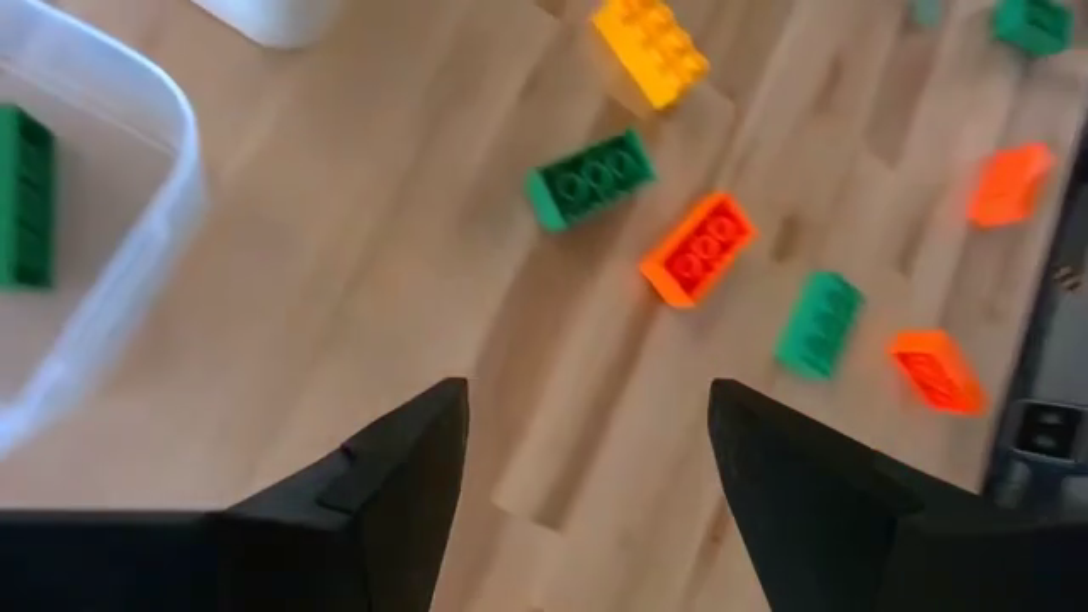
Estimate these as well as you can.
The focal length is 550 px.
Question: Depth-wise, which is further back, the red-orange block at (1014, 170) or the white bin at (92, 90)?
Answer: red-orange block

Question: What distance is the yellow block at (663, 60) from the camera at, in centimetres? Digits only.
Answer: 30.6

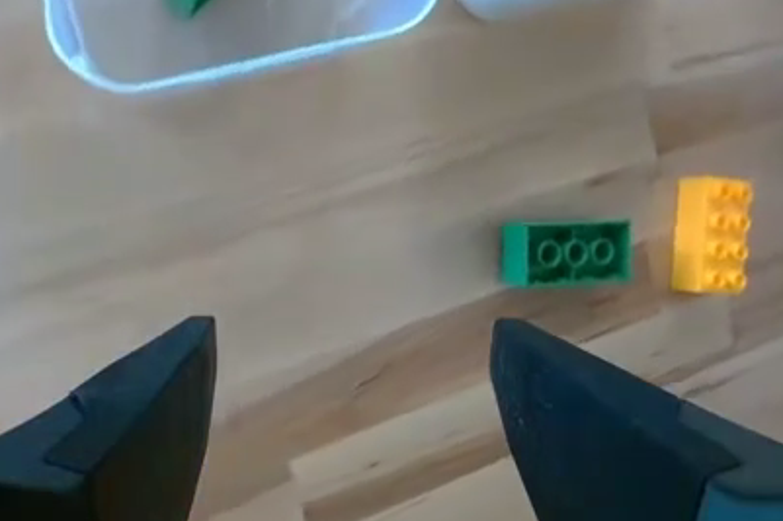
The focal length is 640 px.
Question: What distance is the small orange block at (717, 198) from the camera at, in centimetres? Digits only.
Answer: 34.7

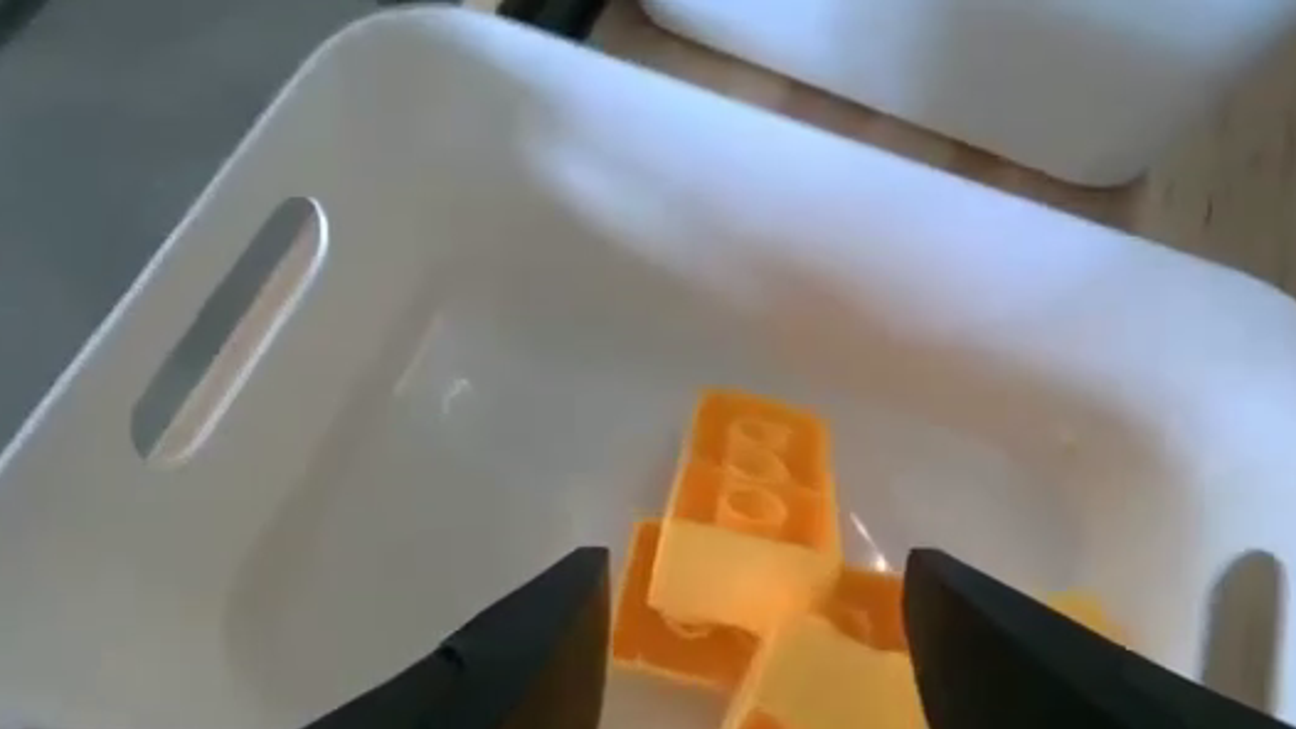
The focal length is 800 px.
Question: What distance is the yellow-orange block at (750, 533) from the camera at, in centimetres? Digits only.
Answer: 14.7

